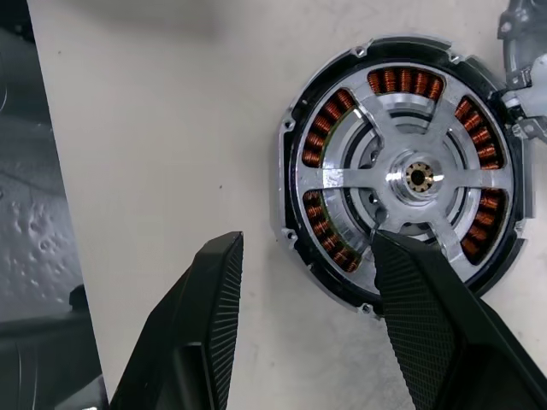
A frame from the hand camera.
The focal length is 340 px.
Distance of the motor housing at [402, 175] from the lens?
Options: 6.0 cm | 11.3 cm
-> 11.3 cm
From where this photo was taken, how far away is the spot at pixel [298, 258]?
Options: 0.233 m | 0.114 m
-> 0.114 m
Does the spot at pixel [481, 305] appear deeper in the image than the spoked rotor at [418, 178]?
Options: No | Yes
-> No
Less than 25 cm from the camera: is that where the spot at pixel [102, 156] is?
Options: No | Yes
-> Yes
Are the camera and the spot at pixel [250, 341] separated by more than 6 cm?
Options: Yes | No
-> Yes
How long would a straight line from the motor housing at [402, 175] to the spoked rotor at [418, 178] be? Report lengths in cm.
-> 0.7 cm
